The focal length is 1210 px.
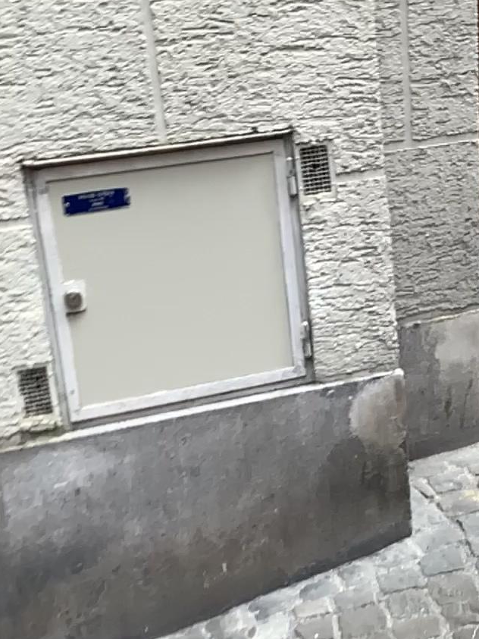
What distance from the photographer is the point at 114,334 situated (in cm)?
249

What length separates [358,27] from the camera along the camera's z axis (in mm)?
2505

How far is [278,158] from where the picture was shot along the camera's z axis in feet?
8.22

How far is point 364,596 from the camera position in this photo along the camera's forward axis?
2.60m

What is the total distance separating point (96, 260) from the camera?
245 cm

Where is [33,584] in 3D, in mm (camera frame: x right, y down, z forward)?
(-431, 558, 2571)

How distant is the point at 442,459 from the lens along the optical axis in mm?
3049

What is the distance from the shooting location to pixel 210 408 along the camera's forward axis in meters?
2.57

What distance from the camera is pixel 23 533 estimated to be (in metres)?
2.53

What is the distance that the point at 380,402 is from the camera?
2667 mm

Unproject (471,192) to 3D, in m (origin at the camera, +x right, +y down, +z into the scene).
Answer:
(0.58, -0.32, 3.00)
